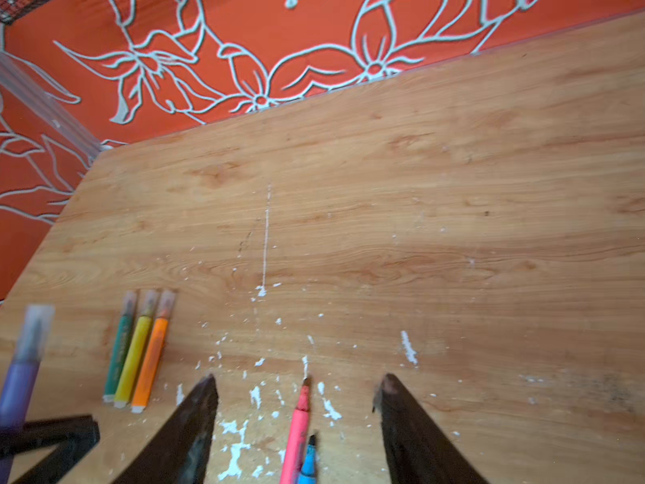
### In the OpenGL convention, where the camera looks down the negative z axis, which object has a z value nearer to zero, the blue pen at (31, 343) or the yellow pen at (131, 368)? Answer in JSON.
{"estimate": "the blue pen"}

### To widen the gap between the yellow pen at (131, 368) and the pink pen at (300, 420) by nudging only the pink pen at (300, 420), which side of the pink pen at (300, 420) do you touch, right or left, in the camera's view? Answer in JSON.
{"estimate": "left"}

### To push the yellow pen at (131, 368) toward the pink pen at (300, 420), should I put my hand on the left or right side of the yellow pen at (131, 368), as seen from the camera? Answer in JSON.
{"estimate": "left"}

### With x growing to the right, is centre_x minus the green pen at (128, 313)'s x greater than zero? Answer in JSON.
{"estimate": "yes"}

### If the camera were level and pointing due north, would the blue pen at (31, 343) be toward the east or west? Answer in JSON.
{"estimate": "west"}

